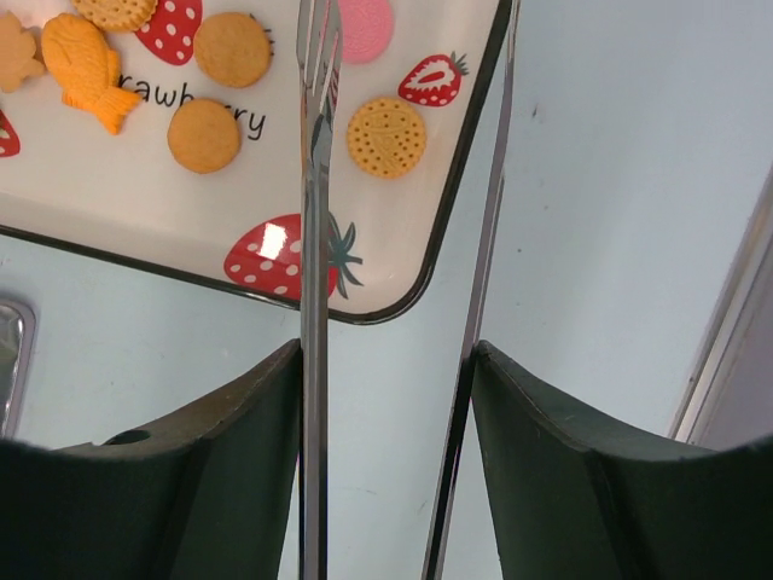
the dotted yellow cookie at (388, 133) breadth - 1.9 inches
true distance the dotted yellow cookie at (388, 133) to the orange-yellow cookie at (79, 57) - 7.0 inches
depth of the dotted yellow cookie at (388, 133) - 11.2 inches
